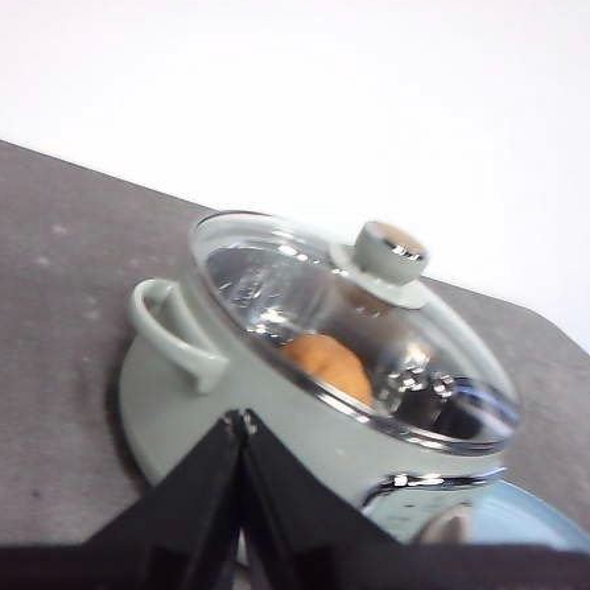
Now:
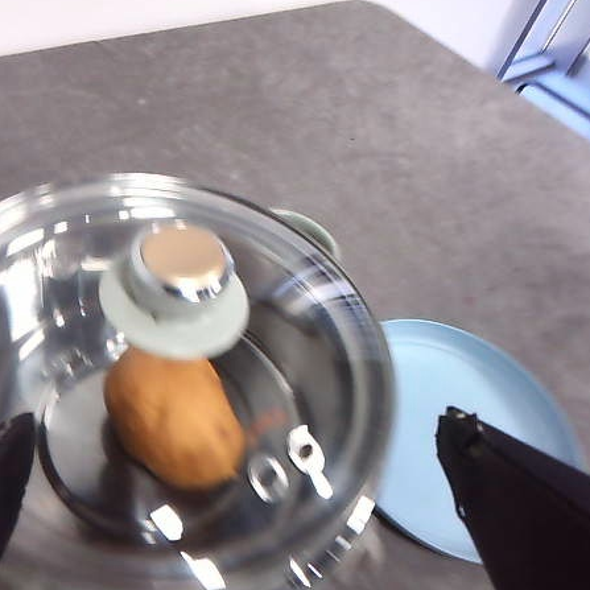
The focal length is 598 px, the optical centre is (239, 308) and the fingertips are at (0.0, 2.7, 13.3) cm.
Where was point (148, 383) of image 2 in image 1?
[318, 351]
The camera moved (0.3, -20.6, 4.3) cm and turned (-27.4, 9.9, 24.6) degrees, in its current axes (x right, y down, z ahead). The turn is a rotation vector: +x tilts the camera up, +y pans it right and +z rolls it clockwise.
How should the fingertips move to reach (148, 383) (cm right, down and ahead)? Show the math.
In image 1: (318, 351)
Lens distortion: small
With the camera's turn undone = (318, 351) rotated by (27.4, -9.9, -24.6) degrees = (164, 42)
Disparity in y = 42 - 383 = -341 px
Pixels from centre = 42 - 308 = -266 px
Depth = (focal length * move down - pixels from centre * move ahead) / disparity = (598 * (-20.6) - (-266) * 4.3) / (-341) = (-12318.8 - (-1143.8)) / (-341) = -11175 / (-341) = 32.8 cm
Right of the camera = (x - centre x) * depth / focal length = (148 - 239) * 32.8 / 598 = -5.0 cm
Down from the camera = (y - centre y) * depth / focal length = (383 - 308) * 32.8 / 598 = 4.1 cm
From the fingertips = (right, down, depth) - fingertips = (-5.0, 4.1, 32.8) - (0.0, 2.7, 13.3) = (-5.0, 1.4, 19.5) cm
Would the fingertips close on that exact spot? no
